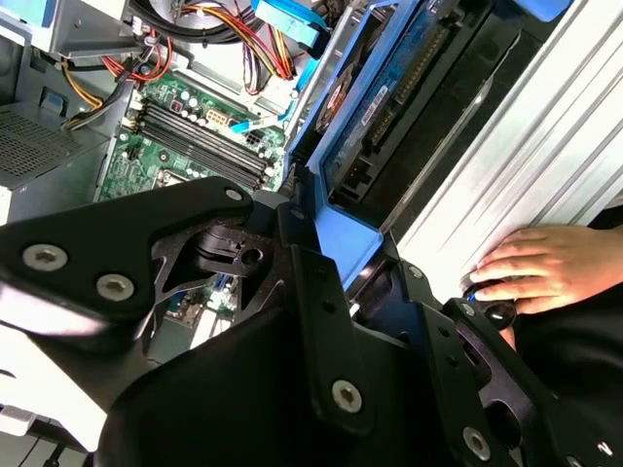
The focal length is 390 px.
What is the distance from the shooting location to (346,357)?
7.1 cm

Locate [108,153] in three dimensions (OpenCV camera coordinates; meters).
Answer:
(-0.217, -0.085, 0.412)

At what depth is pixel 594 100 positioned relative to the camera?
1.296 ft

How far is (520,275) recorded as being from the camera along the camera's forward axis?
44.6 centimetres

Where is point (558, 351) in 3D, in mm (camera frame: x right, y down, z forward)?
(412, 199, 632)

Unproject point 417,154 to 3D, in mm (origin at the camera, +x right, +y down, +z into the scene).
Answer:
(38, -27, 135)

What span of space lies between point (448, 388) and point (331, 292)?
0.031 metres

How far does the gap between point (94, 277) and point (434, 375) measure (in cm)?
6.7

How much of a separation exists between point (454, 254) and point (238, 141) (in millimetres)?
293

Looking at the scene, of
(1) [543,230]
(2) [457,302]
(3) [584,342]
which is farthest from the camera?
(3) [584,342]

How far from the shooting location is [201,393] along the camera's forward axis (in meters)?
0.061

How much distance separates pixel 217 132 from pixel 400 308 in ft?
1.077

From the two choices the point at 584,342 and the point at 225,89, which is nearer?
the point at 225,89

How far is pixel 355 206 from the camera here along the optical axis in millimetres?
141

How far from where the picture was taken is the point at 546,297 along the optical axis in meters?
0.452

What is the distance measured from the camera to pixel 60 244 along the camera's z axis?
0.067 metres

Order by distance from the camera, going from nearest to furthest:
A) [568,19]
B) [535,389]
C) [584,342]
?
[535,389] < [568,19] < [584,342]

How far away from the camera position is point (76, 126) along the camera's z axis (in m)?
0.381

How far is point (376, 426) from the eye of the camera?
0.062m

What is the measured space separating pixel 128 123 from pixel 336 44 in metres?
0.233

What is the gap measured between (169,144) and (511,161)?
0.370m

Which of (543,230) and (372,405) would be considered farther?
(543,230)

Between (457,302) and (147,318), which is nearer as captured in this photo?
(147,318)
